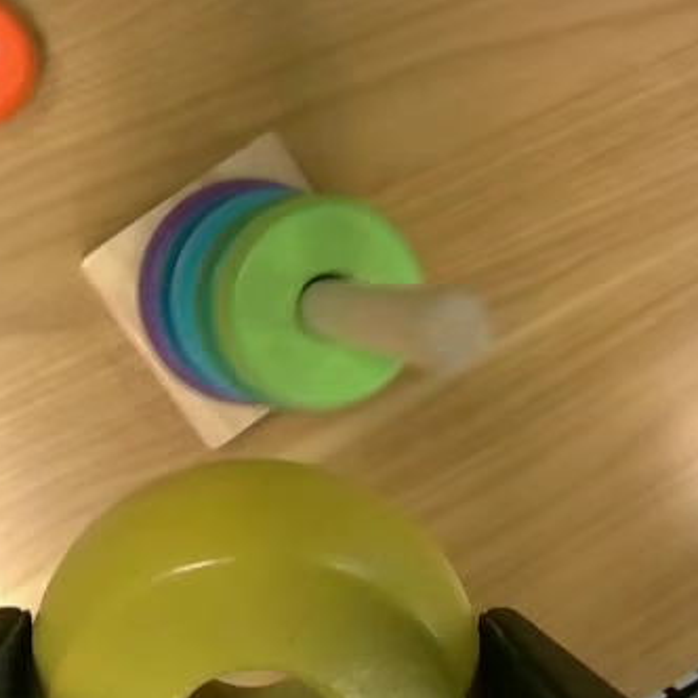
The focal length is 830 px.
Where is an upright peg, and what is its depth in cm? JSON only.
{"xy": [383, 318], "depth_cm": 15.0}
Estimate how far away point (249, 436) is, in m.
0.325
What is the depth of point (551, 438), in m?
0.353
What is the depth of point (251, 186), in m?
0.267
